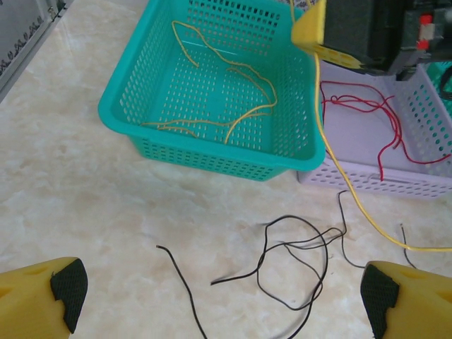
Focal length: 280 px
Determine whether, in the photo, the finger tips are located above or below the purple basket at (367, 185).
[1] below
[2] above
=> [1]
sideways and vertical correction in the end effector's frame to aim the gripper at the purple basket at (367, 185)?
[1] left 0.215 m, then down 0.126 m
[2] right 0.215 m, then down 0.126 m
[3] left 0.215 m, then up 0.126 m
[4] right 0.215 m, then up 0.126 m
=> [2]
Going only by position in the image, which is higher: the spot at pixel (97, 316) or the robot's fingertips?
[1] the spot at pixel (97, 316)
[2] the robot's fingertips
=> [2]
